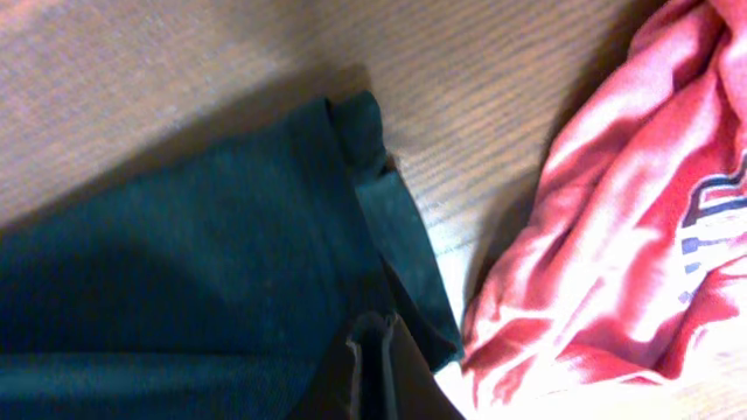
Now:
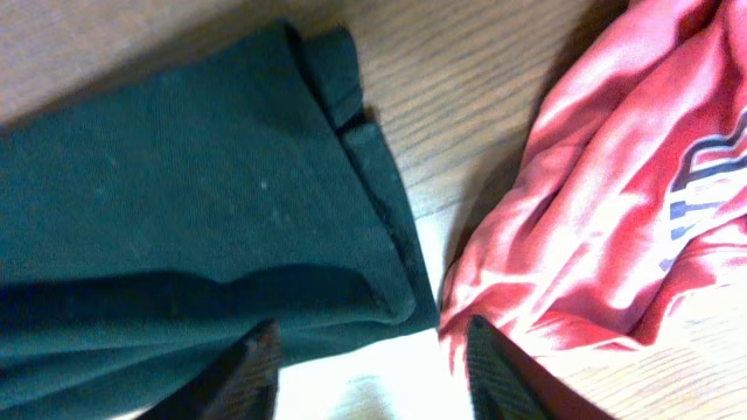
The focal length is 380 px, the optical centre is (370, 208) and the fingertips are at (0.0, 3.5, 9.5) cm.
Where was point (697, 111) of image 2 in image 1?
[699, 152]
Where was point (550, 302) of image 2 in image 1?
[571, 336]
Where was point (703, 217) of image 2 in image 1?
[717, 251]
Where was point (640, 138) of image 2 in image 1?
[646, 178]
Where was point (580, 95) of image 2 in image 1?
[586, 139]
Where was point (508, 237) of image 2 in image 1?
[524, 274]
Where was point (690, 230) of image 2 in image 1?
[703, 264]
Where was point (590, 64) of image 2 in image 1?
[593, 112]
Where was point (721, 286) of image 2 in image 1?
[746, 318]
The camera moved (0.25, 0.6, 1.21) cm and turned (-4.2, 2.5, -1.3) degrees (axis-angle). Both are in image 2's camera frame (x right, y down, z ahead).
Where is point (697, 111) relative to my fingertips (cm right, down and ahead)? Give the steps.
Same point in image 1: (699, 152)
Lens distortion: small
Without the rotation = (699, 152) rotated by (4.2, -2.5, 1.3) degrees = (676, 133)
Disparity in y = 133 - 111 = 22 px
Pixels from centre = 133 - 208 = -75 px
Depth = (focal length × move down - pixels from centre × move ahead) / disparity = (380 × 0.6 - (-75) × 1.21) / 22 = (228 - (-90.75)) / 22 = 318.75 / 22 = 14.5 cm
Right of the camera ≈ 12.7 cm
Down from the camera ≈ -3.7 cm
From the fingertips = (right, down, depth) - fingertips = (12.7, -3.7, 14.5) - (0.0, 3.5, 9.5) = (12.7, -7.2, 5.0) cm
Between the fingers? no
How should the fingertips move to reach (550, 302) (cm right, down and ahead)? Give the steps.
Same point in image 1: (571, 336)
Lens distortion: small
Without the rotation = (571, 336) rotated by (4.2, -2.5, 1.3) degrees = (544, 307)
Disparity in x = 544 - 550 = -6 px, too small to triangulate
Depth by eye ≈ 19.2 cm
Right of the camera = (x - centre x) × depth / focal length = (550 - 370) × 19.2 / 380 = 9.1 cm
Down from the camera = (y - centre y) × depth / focal length = (302 - 208) × 19.2 / 380 = 4.7 cm
From the fingertips = (right, down, depth) - fingertips = (9.1, 4.7, 19.2) - (0.0, 3.5, 9.5) = (9.1, 1.2, 9.7) cm
Between the fingers? no
